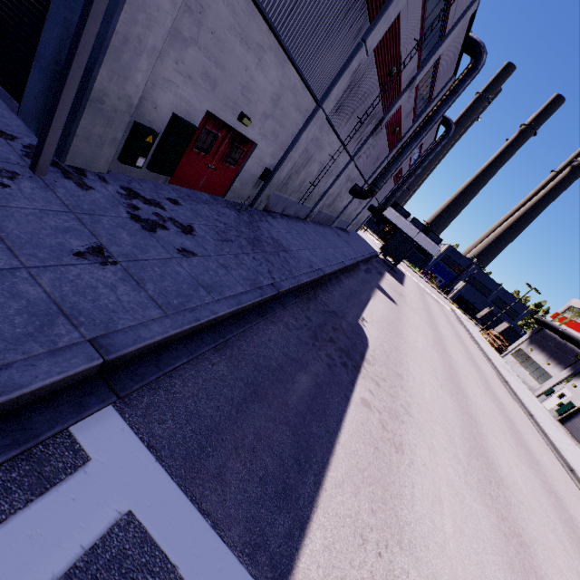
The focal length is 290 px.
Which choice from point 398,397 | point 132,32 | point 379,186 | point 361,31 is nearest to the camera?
point 132,32

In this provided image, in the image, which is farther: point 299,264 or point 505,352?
point 505,352

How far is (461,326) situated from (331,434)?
39.5 meters

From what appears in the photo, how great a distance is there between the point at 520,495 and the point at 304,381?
815cm

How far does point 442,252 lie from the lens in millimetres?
75375

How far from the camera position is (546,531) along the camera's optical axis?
7.84m

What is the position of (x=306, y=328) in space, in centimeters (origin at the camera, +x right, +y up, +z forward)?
(46, -105, 792)

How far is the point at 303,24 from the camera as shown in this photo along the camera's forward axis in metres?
8.16

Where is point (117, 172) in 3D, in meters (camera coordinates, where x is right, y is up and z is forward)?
(-4.25, 2.89, 7.14)

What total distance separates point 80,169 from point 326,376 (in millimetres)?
6996

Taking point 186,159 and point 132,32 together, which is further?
point 186,159

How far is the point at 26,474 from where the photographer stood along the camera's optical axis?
7.89ft

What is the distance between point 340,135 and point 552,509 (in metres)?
17.3

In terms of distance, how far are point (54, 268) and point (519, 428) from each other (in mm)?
20196

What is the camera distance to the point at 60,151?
5797mm

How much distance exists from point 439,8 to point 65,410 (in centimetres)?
2036

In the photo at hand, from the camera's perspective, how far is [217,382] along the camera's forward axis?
4449 millimetres

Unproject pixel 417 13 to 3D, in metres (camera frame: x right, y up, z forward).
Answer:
(5.40, 11.75, 12.30)

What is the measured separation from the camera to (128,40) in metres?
5.20

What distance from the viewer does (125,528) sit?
2539 mm

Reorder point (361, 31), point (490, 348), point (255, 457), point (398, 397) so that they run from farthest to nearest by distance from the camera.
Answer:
point (490, 348)
point (361, 31)
point (398, 397)
point (255, 457)

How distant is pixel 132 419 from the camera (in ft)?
10.7

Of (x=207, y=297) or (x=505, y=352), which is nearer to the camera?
(x=207, y=297)
